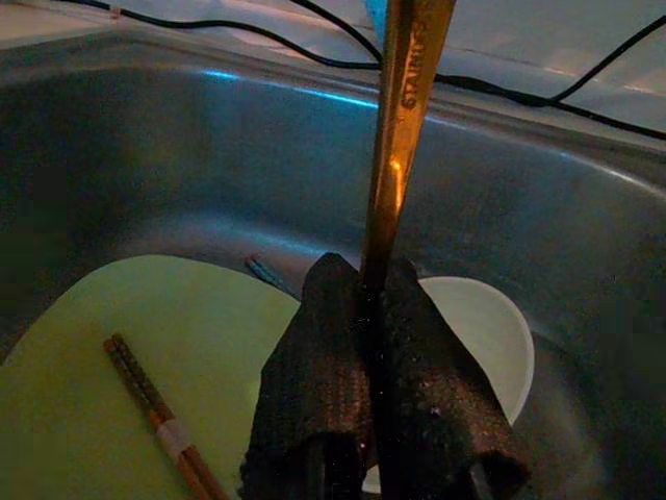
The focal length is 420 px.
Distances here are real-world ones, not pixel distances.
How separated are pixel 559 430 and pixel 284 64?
382mm

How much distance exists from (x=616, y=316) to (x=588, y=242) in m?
0.059

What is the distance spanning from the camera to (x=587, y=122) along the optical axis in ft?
1.253

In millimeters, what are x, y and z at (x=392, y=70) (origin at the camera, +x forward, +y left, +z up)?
(65, -9, 28)

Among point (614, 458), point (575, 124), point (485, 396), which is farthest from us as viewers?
point (575, 124)

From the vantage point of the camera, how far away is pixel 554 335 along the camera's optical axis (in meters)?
0.356

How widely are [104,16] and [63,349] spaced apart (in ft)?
1.076

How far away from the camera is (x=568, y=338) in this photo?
34.6 cm

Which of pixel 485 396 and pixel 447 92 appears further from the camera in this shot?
pixel 447 92

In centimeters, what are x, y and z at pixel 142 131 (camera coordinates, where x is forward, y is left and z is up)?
(33.8, 15.4, 9.3)

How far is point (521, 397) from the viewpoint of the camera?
216 millimetres

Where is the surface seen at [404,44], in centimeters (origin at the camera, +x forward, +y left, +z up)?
(6.3, -1.1, 3.1)

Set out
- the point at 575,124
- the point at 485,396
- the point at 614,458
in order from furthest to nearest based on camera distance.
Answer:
the point at 575,124 > the point at 614,458 > the point at 485,396

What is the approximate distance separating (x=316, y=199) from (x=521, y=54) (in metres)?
0.233

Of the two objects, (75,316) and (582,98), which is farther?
(582,98)

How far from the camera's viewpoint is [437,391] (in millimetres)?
60

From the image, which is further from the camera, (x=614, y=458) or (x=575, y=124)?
(x=575, y=124)

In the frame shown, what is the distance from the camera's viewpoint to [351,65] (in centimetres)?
39.6

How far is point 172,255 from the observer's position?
38.3 centimetres

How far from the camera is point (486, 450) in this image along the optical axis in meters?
0.054

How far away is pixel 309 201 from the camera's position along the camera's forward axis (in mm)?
393

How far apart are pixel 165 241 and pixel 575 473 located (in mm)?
373

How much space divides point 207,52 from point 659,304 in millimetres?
399
